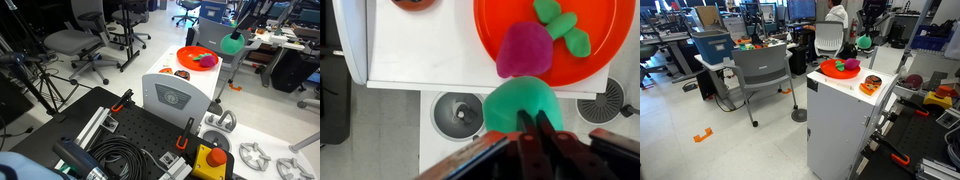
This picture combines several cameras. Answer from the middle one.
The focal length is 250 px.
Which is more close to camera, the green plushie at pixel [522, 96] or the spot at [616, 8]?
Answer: green plushie at pixel [522, 96]
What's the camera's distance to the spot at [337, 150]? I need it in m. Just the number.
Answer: 1.159
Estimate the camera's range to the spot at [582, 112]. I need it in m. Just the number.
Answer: 1.152
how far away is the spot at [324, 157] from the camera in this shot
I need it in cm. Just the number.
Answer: 116.6
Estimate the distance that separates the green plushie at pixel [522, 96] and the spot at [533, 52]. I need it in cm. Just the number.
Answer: 10.1
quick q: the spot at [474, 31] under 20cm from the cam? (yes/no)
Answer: No.
